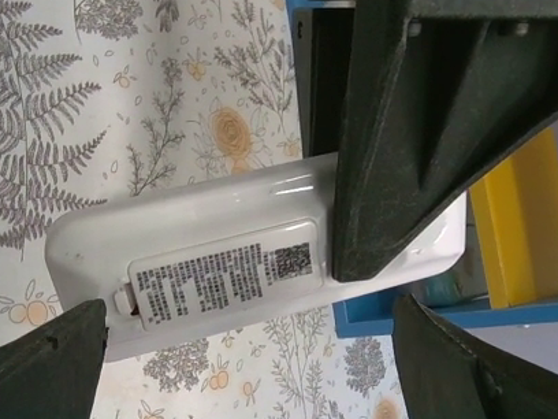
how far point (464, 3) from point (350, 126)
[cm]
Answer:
Straight-line distance, point (464, 3) to point (350, 126): 3.8 cm.
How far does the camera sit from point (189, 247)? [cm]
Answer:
From where the picture was taken, point (189, 247) is about 14.9 cm away.
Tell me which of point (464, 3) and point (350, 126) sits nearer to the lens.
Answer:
Of point (464, 3) and point (350, 126), the shallower in depth is point (464, 3).
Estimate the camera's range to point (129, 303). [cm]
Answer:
The estimated depth of point (129, 303) from the camera is 14.9 cm.
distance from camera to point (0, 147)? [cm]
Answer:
Looking through the camera, point (0, 147) is about 27.4 cm away.
